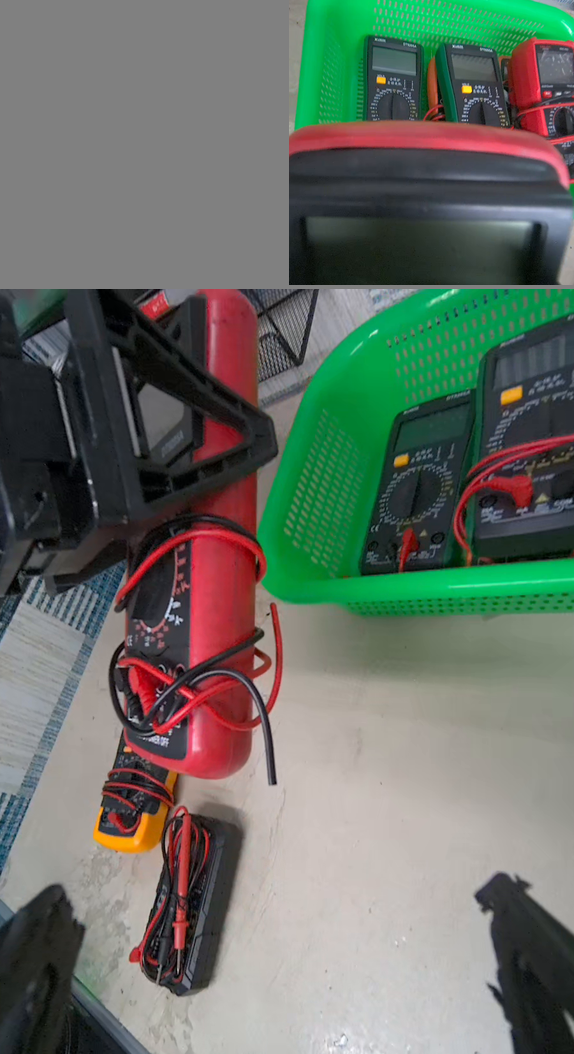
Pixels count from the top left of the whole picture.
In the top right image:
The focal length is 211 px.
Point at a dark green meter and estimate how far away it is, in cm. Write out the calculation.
Pixel: (393, 79)
Edge pixels: (366, 78), (420, 78)
Size in pixels = 420 - 366 = 54 px
Actual size ≈ 7.2 cm
Distance = focal length · actual size / size in pixels = 211 · 7.2 / 54 = 28.1 cm
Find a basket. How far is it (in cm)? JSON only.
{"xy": [310, 47], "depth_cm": 19.9}
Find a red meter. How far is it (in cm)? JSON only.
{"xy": [548, 89], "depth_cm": 24.4}
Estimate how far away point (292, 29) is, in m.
0.293
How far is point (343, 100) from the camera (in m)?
0.280
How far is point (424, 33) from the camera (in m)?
0.286
